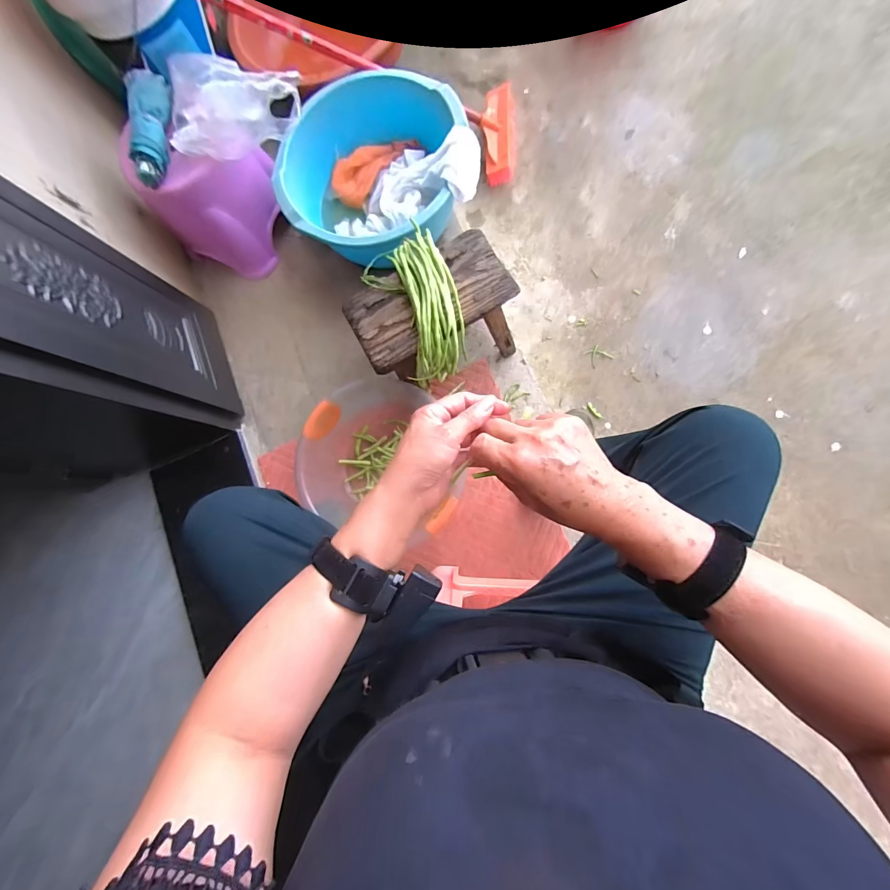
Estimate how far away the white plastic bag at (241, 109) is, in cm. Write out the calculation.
Edge pixels: (172, 107), (300, 107)
Real size ≈ 21.1 cm
Size in the image = 300 - 172 = 128 px
Focal length ≈ 380 px
Distance from the camera = focal length * real size / size in the image = 380 * 21.1 / 128 = 62.6 cm
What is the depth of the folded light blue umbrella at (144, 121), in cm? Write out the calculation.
Edge pixels: (146, 68), (153, 188)
Real size ≈ 18.6 cm
Size in the image = sqrt((153 - 146)^2 + (188 - 68)^2) = 120 px
Distance from the camera = focal length * real size / size in the image = 380 * 18.6 / 120 = 58.9 cm
